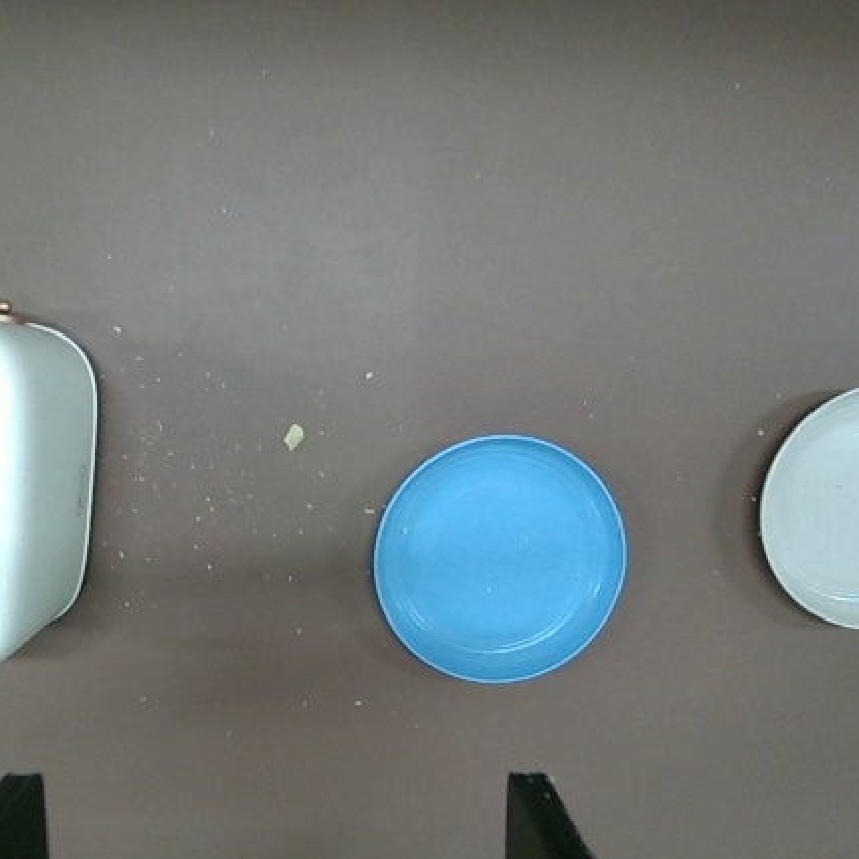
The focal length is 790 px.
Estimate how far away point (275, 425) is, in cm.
61.4
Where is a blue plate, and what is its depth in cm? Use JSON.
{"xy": [504, 540], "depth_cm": 62.6}
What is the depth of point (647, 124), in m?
0.589
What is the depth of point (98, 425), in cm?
60.9
